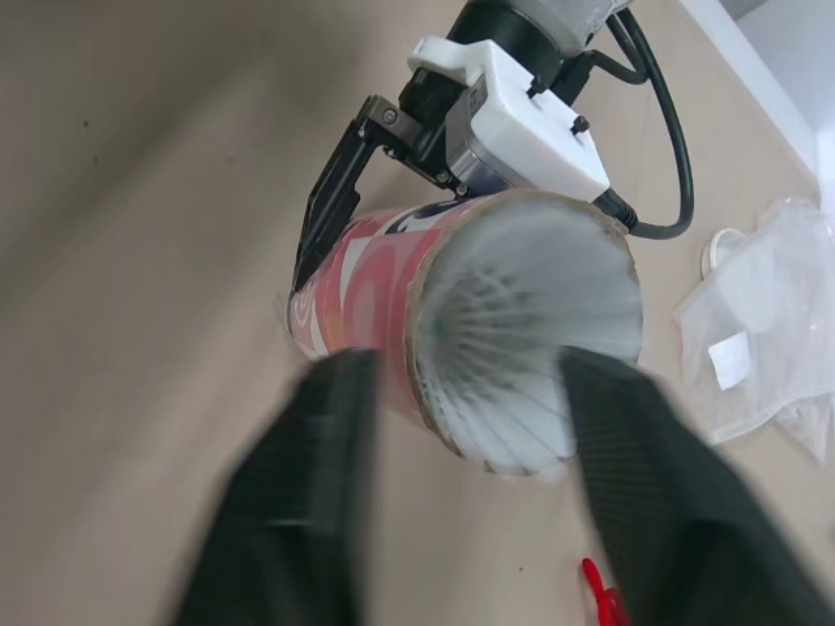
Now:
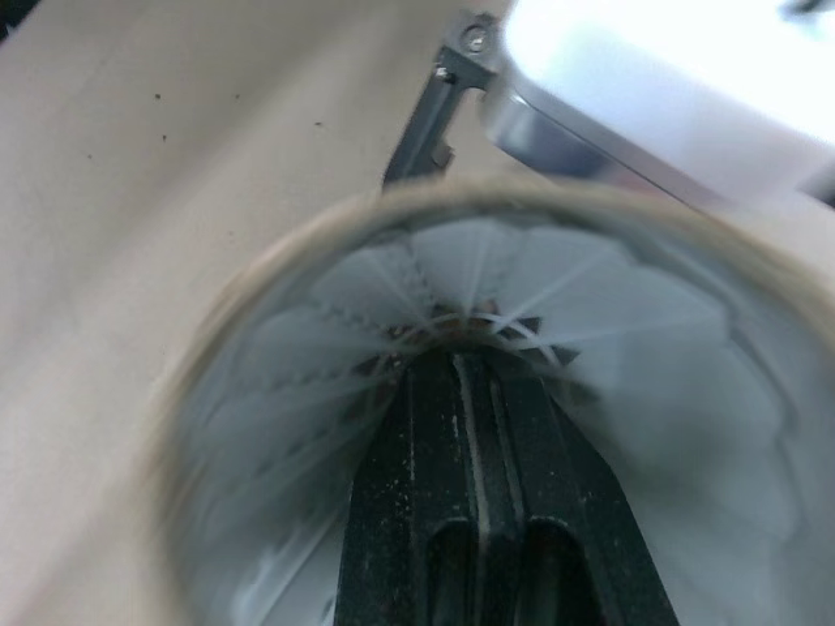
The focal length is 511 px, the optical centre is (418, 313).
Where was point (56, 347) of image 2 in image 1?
[29, 343]
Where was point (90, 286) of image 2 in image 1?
[57, 290]
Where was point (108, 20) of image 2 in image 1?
[53, 73]
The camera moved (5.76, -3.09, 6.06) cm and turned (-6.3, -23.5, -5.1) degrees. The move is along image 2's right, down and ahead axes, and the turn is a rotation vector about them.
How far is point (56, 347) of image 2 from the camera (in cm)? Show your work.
Match in image 1: (29, 343)
Lens distortion: small
Corrected for the turn = (29, 343) rotated by (6.3, 23.5, 5.1) degrees = (293, 266)
Disparity in x = 293 - 56 = 237 px
Pixels from centre = 293 - 418 = -125 px
Depth = (focal length · move right - pixels from centre · move ahead) / disparity = (511 · 5.76 - (-125) · 6.06) / 237 = (2943.36 - (-757.5)) / 237 = 3700.86 / 237 = 15.6 cm
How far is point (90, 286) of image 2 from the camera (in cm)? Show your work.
Match in image 1: (57, 290)
Lens distortion: small
Corrected for the turn = (57, 290) rotated by (6.3, 23.5, 5.1) degrees = (314, 222)
Disparity in x = 314 - 90 = 224 px
Pixels from centre = 314 - 418 = -104 px
Depth = (focal length · move right - pixels from centre · move ahead) / disparity = (511 · 5.76 - (-104) · 6.06) / 224 = (2943.36 - (-630.24)) / 224 = 3573.6 / 224 = 16.0 cm
